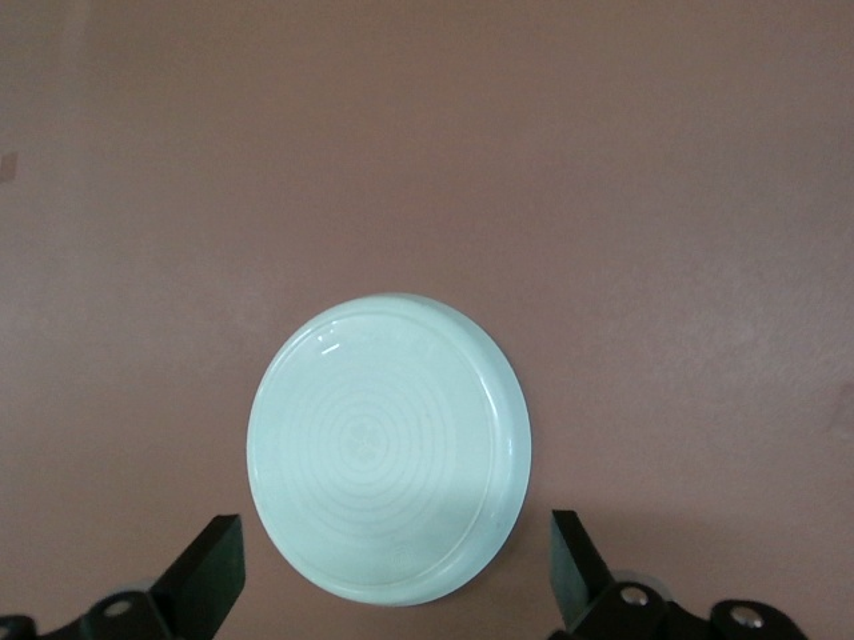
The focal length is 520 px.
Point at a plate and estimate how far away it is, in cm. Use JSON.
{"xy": [390, 439], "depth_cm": 27.9}
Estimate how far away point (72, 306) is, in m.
0.43
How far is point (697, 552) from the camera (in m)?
0.24
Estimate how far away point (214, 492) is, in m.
0.35
